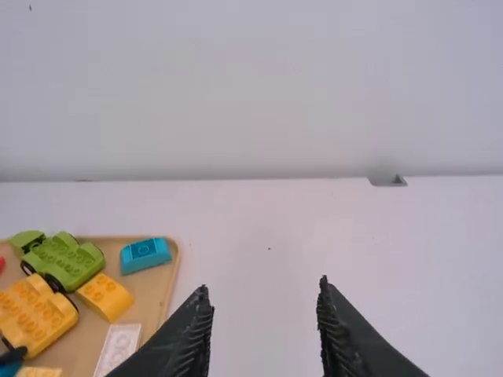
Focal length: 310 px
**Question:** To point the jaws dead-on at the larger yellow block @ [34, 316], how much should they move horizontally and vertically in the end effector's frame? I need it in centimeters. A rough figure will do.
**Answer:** Move the gripper 23 cm left and 18 cm down.

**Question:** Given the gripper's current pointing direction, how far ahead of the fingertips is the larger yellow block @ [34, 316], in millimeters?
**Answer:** The larger yellow block @ [34, 316]: 153 mm.

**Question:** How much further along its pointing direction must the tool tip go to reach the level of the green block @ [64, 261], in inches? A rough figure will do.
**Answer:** Still 9 in.

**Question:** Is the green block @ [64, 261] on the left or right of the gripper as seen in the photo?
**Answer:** Hmm, left.

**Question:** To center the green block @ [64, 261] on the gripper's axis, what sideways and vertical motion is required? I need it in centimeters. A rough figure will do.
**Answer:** The alignment correction needed for the green block @ [64, 261] in the tool frame is 24 cm left and 17 cm down.

